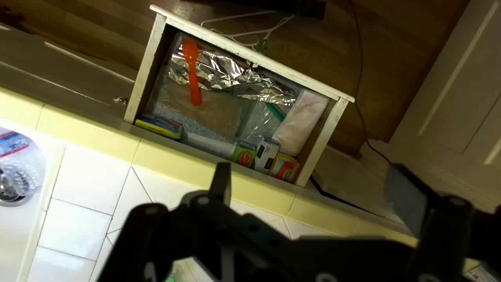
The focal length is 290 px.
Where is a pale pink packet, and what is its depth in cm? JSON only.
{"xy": [303, 119], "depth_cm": 69.0}
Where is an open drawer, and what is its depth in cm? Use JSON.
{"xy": [305, 81], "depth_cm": 60.5}
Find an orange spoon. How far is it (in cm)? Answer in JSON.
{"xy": [193, 84], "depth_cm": 64.6}
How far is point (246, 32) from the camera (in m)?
1.26
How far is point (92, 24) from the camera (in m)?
1.21
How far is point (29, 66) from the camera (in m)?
0.63
